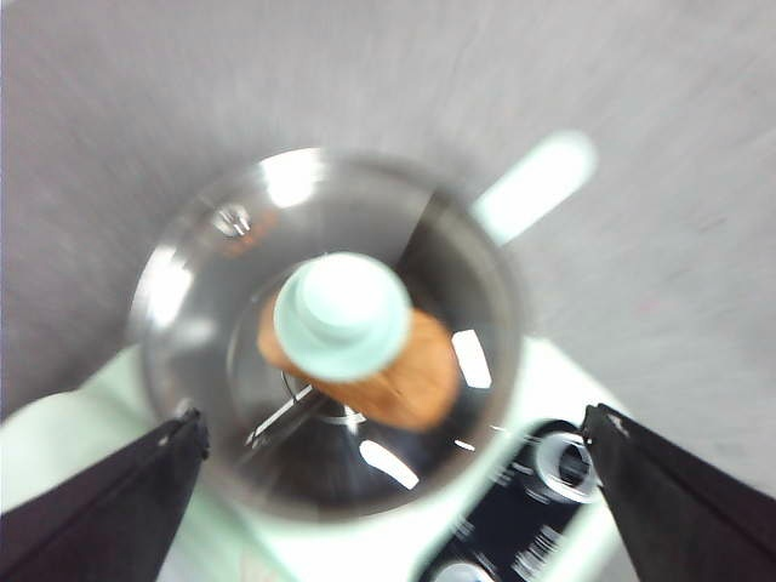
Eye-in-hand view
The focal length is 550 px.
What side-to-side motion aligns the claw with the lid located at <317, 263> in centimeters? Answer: 2.8 left
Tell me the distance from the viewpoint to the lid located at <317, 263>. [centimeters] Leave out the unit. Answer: 18.3
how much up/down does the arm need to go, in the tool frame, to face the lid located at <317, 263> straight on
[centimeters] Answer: 1.5 up
